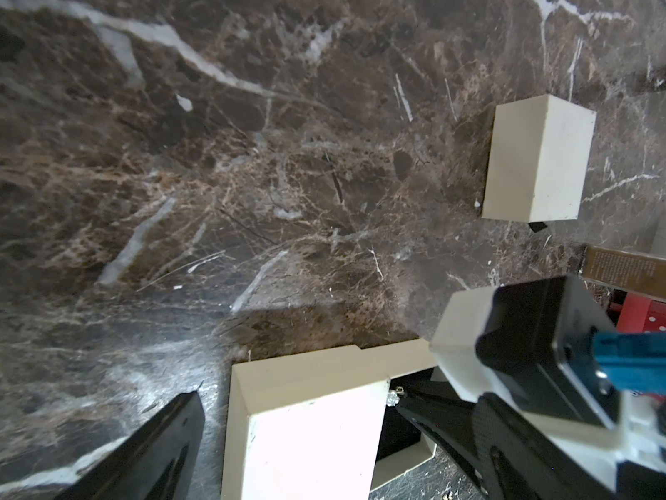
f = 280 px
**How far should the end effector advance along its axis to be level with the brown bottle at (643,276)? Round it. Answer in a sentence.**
In the pointing direction, the distance still to close between the jaws and the brown bottle at (643,276) is 20 centimeters.

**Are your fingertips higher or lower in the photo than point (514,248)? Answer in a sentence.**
In the photo, the fingertips appear lower than point (514,248).

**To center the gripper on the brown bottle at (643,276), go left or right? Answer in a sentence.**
To grasp the brown bottle at (643,276), the jaws have to slide right.

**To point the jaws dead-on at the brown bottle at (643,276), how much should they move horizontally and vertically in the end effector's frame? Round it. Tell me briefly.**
The gripper should go 34 centimeters right and 7 centimeters down.

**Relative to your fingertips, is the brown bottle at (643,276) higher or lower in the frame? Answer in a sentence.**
In the frame, the brown bottle at (643,276) appears higher than the fingertips.

